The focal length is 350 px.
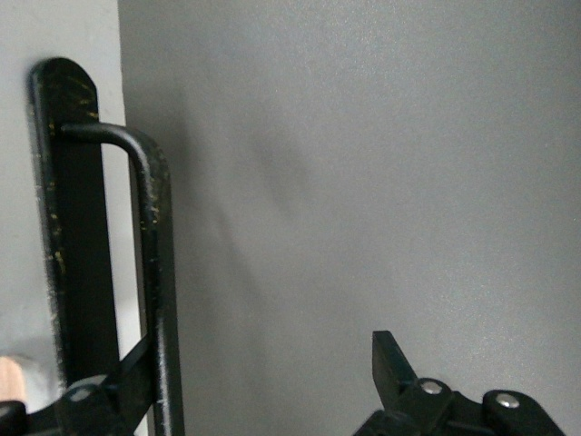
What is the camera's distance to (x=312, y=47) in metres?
0.252

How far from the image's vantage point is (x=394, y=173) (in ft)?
0.854

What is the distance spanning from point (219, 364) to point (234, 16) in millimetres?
276

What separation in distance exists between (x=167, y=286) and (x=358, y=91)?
0.198 m

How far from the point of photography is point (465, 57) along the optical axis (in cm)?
24.3

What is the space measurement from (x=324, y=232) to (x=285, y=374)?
0.413 feet

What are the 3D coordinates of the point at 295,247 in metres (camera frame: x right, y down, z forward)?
(0.002, 0.020, 0.277)

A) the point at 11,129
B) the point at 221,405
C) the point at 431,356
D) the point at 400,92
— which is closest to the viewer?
the point at 11,129

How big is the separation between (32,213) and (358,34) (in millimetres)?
227

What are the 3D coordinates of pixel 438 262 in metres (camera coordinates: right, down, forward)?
(0.110, 0.031, 0.268)

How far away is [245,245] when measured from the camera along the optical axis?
0.919ft

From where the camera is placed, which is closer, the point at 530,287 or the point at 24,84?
the point at 24,84

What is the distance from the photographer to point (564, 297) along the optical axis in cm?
26.2

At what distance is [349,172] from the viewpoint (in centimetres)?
26.4

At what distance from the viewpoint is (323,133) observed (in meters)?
0.261

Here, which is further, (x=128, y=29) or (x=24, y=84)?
(x=128, y=29)

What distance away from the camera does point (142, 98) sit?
271mm
